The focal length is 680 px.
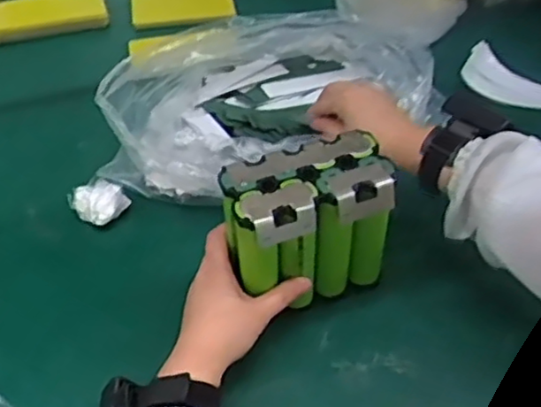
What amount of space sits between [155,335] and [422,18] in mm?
580

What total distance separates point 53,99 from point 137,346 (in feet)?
1.250

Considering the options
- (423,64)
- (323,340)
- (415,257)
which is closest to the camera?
(323,340)

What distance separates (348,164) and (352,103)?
15.9 cm

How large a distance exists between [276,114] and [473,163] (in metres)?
0.258

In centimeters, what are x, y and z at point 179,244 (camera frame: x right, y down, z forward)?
(-9.2, 4.2, 69.3)

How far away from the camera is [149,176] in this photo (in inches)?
28.68

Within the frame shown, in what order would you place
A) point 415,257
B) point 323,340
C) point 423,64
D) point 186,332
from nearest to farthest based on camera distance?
point 186,332, point 323,340, point 415,257, point 423,64

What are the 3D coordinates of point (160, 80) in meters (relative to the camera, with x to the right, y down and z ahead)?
(-0.120, -0.135, 0.751)

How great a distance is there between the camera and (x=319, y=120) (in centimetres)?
72.9

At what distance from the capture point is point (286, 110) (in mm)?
785

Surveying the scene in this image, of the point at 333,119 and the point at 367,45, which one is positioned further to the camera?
the point at 367,45

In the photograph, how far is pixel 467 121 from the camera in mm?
645

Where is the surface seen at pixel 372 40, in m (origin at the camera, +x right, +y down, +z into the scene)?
(0.124, -0.198, 0.827)

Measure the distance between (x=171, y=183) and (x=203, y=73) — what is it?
165 mm

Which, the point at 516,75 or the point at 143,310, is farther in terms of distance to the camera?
the point at 516,75

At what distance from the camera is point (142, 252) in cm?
69.5

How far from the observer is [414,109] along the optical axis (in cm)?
77.8

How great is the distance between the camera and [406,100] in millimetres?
778

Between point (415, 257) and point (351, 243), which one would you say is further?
point (415, 257)

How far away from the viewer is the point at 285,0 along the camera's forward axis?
1093 millimetres

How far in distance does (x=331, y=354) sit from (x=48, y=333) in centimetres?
25.3

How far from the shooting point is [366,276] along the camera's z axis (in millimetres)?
634
